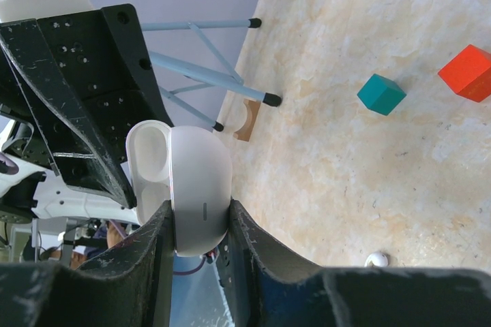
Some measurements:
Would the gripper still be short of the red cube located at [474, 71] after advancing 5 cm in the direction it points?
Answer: Yep.
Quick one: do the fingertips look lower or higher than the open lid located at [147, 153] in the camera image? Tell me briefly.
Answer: The fingertips are lower in the camera image.
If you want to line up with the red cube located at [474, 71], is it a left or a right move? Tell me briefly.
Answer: The answer is right.
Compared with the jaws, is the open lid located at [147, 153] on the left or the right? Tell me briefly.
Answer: Left, I think.
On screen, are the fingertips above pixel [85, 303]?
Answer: Yep.
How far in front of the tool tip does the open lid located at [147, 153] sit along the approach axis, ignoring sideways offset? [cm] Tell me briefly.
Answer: 1.0 cm in the pointing direction.
